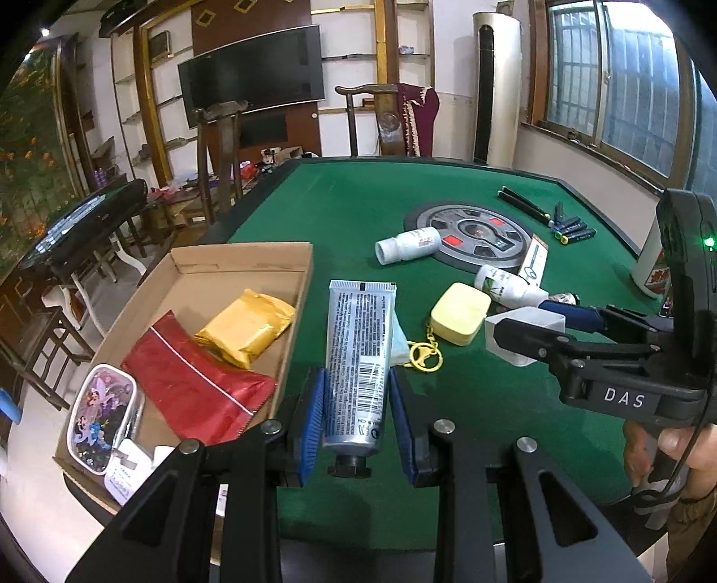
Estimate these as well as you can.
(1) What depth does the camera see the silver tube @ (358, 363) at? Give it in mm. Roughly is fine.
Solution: 117 mm.
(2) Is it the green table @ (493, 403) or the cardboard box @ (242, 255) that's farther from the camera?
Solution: The cardboard box.
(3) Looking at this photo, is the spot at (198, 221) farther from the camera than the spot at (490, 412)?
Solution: Yes.
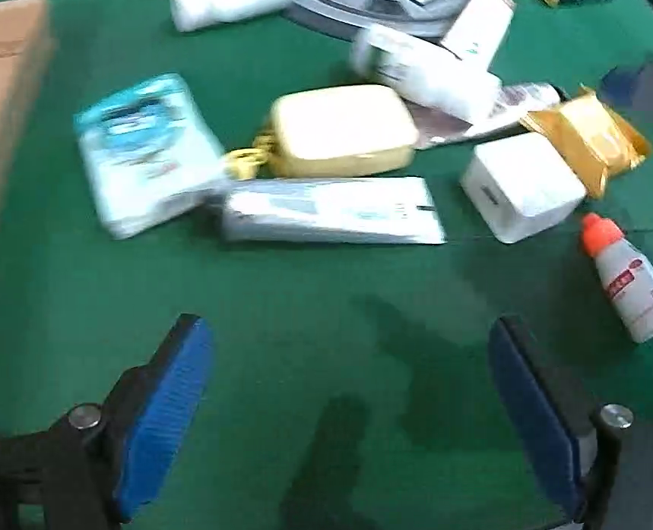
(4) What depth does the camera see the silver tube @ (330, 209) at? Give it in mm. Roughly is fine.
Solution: 196 mm.
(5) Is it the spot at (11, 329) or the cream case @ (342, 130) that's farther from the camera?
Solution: The cream case @ (342, 130).
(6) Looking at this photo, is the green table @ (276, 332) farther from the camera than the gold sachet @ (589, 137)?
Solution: No.
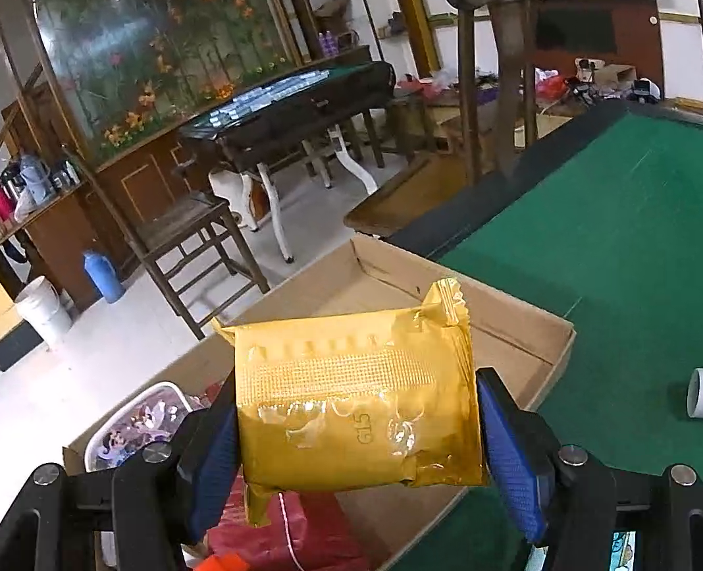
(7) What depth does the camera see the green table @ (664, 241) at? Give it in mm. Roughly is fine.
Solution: 281 mm.
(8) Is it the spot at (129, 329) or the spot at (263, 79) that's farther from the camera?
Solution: The spot at (263, 79).
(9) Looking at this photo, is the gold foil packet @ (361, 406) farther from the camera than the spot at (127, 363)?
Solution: No.
